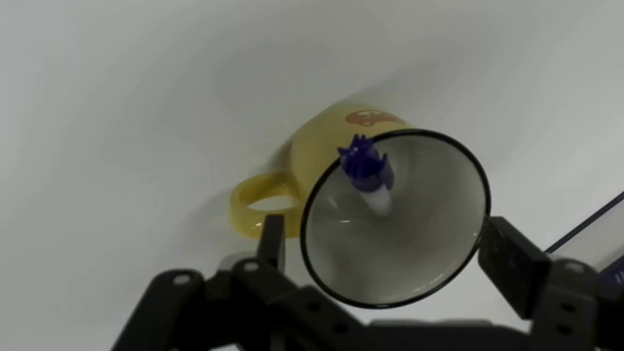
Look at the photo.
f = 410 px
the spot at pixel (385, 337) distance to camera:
86 mm.
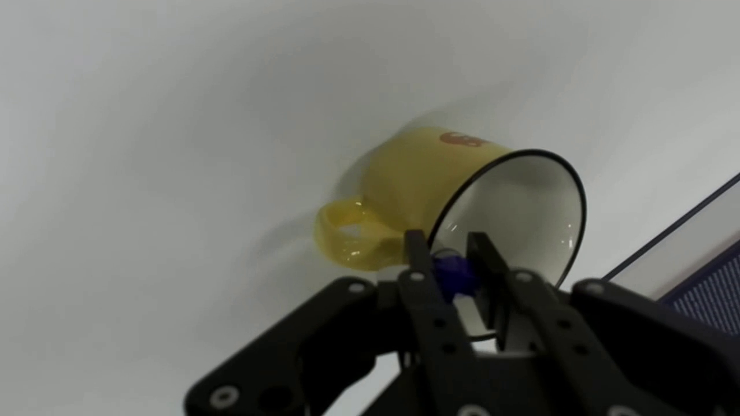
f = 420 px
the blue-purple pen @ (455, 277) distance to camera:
156 mm.
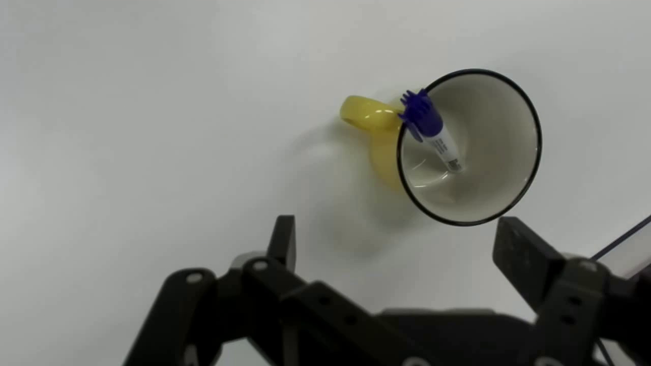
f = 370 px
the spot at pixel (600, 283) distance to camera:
106 mm.
